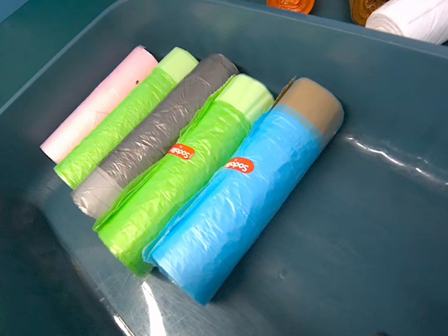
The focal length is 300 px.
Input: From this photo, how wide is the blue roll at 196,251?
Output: 0.041 m.
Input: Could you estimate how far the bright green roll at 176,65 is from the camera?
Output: 0.262 m.
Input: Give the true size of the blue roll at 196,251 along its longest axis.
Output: 0.148 m.
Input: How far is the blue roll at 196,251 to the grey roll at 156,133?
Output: 0.098 m.
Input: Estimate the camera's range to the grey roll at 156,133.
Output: 0.225 m.
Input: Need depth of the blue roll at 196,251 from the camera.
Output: 0.168 m.
